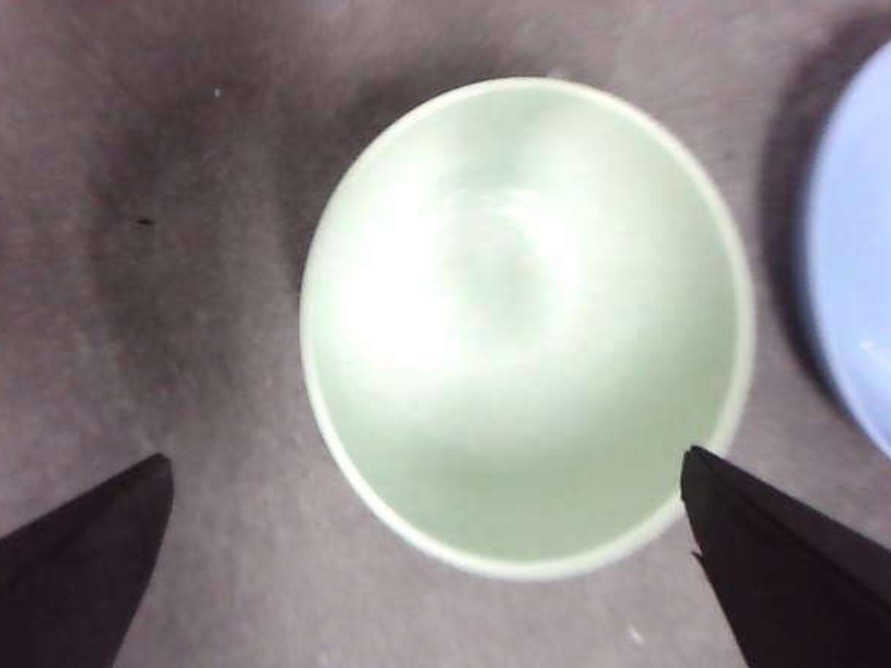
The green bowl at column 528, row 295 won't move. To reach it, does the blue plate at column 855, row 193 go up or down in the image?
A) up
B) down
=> B
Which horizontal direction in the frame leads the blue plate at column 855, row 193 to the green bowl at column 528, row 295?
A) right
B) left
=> B
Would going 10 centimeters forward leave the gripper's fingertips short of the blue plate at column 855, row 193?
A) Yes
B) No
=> A
